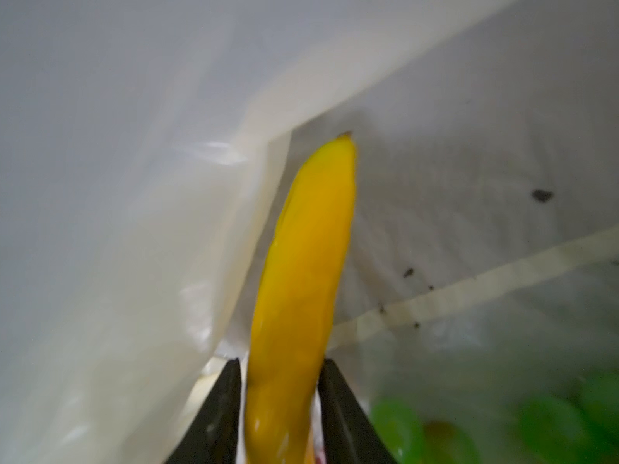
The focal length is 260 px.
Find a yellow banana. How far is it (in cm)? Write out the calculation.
Location: (293, 318)
Endpoints: (258, 292), (333, 304)
Apparent span = √((333 − 258)² + (304 − 292)²) = 76 px
Actual span ≈ 2.4 cm
Depth = focal length × actual span / apparent span = 260 × 2.4 / 76 = 8.2 cm
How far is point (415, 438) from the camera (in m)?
0.091
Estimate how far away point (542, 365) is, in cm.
8.9
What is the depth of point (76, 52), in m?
0.128
